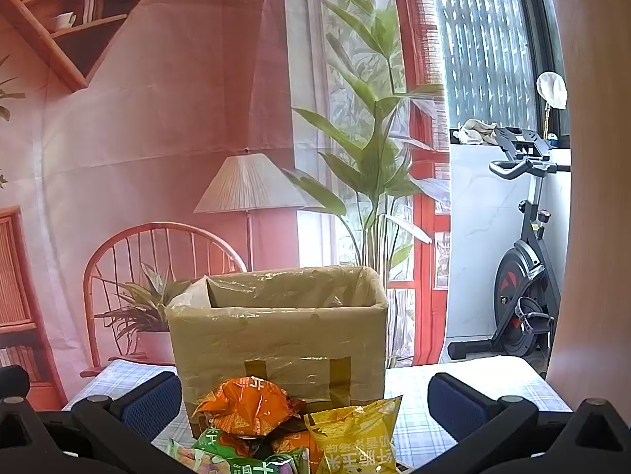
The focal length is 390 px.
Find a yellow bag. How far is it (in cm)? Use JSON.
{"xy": [355, 446], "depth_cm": 37.7}
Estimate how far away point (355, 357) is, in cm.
49.5
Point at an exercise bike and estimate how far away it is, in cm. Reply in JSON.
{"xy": [528, 273], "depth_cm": 130.3}
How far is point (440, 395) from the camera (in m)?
0.12
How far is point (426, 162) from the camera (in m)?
0.85
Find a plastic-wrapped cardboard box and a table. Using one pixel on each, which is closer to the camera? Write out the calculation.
Plastic-wrapped cardboard box: pixel (280, 335), depth ≈ 48.8 cm
Table: pixel (415, 433), depth ≈ 54.5 cm
Compare the depths: 48.8 < 54.5
Answer: plastic-wrapped cardboard box
